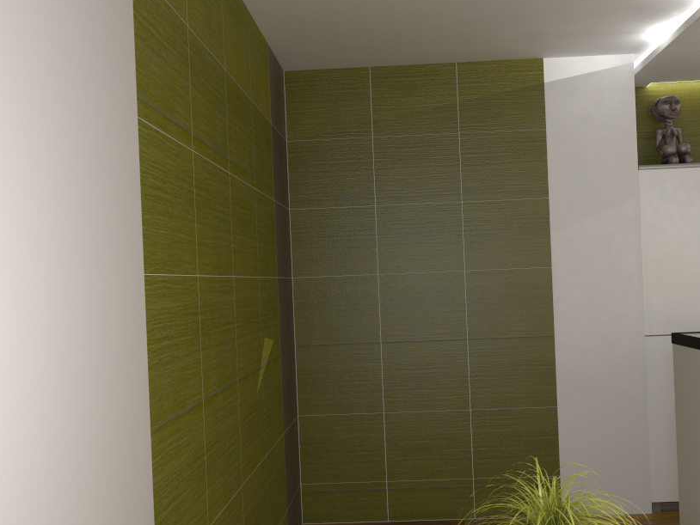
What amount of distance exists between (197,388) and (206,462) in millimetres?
268

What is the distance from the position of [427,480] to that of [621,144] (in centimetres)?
233

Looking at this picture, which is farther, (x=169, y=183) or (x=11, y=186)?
(x=169, y=183)

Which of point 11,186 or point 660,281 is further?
point 660,281

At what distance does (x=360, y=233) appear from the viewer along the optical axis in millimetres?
4613

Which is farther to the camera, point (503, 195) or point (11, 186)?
point (503, 195)

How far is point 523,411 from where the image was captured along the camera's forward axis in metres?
4.52

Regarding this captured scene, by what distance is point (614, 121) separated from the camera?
4521 mm

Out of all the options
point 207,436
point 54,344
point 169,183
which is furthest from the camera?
point 207,436

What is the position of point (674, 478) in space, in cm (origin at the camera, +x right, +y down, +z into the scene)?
(194, 129, 445)

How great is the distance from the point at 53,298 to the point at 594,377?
367 cm

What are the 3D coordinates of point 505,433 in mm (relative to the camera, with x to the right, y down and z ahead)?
(932, 1028, 4522)

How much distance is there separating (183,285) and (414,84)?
2.67 meters

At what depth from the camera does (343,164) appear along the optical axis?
4630 mm

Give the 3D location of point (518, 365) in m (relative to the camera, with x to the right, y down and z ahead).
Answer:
(1.01, 0.62, 4.53)

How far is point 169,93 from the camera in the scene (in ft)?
7.66

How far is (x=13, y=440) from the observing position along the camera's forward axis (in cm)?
133

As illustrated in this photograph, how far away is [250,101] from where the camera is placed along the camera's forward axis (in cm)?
359

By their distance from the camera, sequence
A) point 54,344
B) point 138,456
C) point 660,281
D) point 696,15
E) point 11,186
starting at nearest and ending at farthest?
point 11,186, point 54,344, point 138,456, point 696,15, point 660,281

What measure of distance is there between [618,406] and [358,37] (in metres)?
2.61

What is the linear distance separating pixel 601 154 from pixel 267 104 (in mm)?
1998

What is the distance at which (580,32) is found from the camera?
13.4ft

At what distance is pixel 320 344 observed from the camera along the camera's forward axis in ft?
15.1
